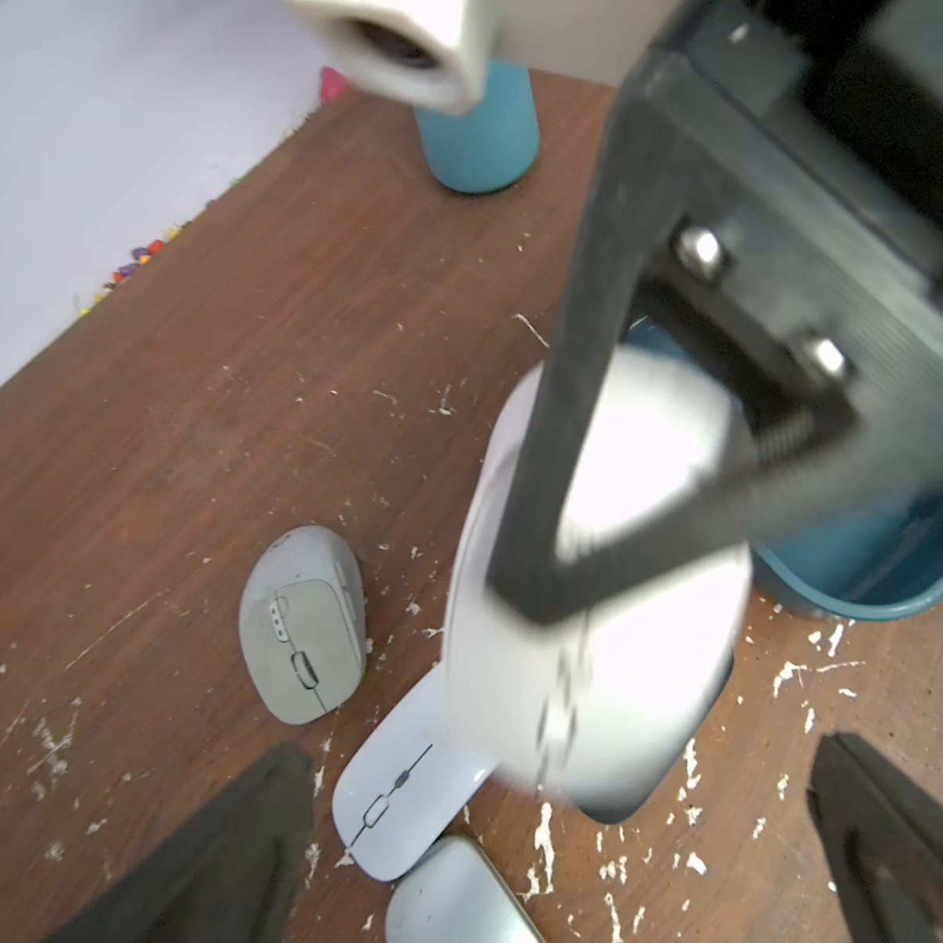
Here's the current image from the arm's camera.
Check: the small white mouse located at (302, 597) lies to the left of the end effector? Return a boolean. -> true
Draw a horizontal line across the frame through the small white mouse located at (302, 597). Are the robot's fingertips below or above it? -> below
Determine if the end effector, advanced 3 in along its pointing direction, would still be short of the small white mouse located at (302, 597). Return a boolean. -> true
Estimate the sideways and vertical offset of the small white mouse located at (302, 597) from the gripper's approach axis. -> 5.2 in to the left, 4.0 in down
